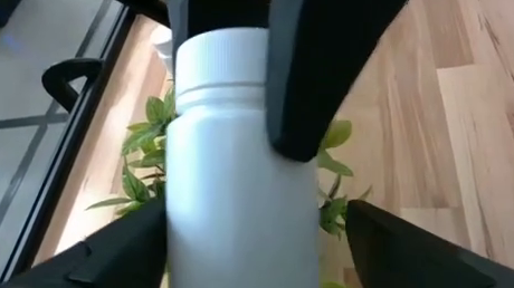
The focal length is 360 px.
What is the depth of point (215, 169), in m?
0.084
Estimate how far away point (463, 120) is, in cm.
30.7
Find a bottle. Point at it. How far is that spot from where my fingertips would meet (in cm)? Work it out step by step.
Where the fingertips would meet: at (265, 218), depth ~ 11.0 cm
Bottle: at (243, 208), depth ~ 8.2 cm
Forward = object depth - fingertip depth = 8.2 - 11.0 = -2.8 cm
Right of the fingertips ~ -0.7 cm
Down from the fingertips ~ -0.7 cm
Distance = sqrt(forward**2 + right**2 + down**2) = sqrt((-2.8)**2 + (-0.7)**2 + (-0.7)**2) = 3.0 cm
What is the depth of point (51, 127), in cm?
202.9
